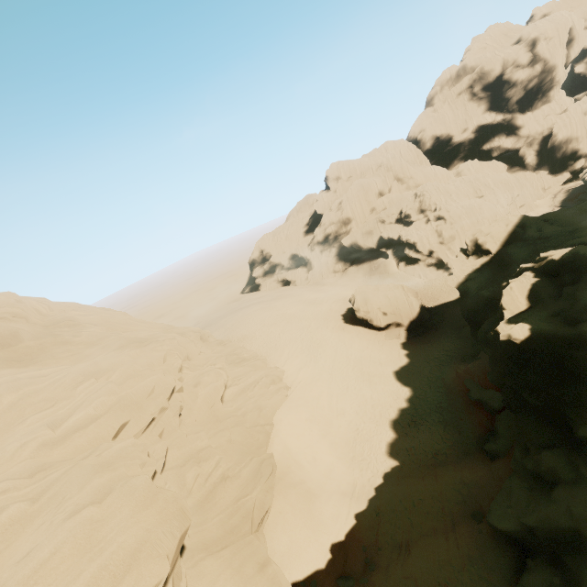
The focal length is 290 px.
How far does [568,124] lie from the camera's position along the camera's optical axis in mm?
71312

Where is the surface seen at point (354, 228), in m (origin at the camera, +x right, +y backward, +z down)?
(15.60, -75.06, -16.54)

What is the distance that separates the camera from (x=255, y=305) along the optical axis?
6331 centimetres

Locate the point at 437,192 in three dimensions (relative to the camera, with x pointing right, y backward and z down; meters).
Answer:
(28.35, -57.97, -20.02)

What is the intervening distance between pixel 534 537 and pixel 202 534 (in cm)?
1354

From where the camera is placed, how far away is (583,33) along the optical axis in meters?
72.5

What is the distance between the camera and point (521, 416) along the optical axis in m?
15.7

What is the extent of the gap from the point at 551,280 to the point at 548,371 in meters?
5.75

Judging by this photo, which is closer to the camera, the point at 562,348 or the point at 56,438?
the point at 56,438

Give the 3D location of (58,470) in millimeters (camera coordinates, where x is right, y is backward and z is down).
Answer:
(-8191, -10219, 6147)

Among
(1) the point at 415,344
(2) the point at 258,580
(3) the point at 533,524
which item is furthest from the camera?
(1) the point at 415,344

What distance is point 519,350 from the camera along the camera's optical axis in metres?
14.5

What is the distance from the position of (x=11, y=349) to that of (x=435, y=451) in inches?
1137

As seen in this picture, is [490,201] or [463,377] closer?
[463,377]

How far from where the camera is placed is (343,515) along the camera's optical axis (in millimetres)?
17547

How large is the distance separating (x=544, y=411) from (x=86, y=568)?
17784 millimetres

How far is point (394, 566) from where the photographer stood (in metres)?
14.2

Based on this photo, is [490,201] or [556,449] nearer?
[556,449]

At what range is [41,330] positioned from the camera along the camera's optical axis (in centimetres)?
2088

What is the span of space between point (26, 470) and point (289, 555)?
12.2 m

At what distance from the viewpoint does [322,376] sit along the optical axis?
31.8 meters

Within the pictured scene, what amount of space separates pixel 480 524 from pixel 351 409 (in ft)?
42.8

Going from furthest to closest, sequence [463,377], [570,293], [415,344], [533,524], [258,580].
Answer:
1. [415,344]
2. [463,377]
3. [570,293]
4. [533,524]
5. [258,580]
